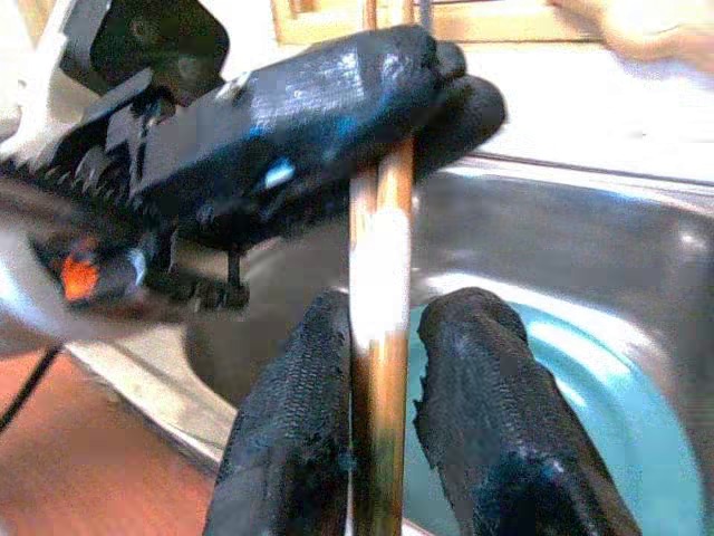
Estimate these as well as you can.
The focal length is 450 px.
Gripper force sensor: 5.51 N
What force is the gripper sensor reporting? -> The gripper sensor is reporting 5.51 N.
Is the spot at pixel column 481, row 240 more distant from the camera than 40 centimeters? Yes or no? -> Yes.
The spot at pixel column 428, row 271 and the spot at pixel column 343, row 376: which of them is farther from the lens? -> The spot at pixel column 428, row 271.
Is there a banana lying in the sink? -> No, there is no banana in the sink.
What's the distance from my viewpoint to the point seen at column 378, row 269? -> 8.3 centimeters.
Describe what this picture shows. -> Black gripper fingers surround a long, thin, shiny brown item above a metal sink that has a round teal object in it.
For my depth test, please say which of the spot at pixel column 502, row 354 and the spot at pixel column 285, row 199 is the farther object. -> The spot at pixel column 285, row 199.
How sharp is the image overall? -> Somewhat blurry and grainy
